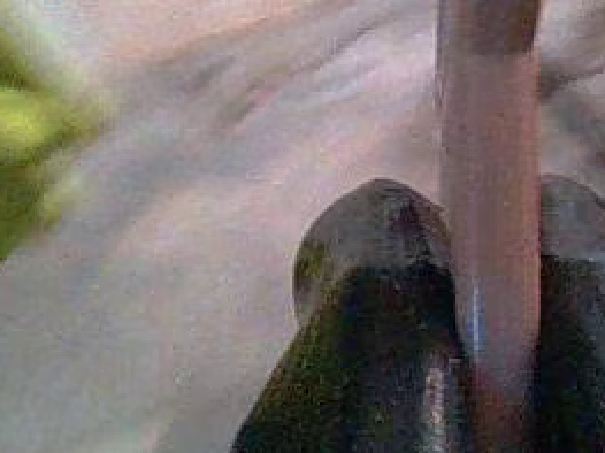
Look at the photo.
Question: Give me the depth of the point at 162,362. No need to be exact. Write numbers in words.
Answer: Seventy-five centimetres.

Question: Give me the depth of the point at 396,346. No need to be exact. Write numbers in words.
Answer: Seven centimetres.

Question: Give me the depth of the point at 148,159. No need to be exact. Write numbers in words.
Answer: Seventy-eight centimetres.

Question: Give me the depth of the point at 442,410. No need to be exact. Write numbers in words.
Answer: Six centimetres.

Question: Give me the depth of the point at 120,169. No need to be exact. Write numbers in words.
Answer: Seventy-eight centimetres.

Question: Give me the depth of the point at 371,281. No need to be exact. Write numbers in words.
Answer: Seven centimetres.

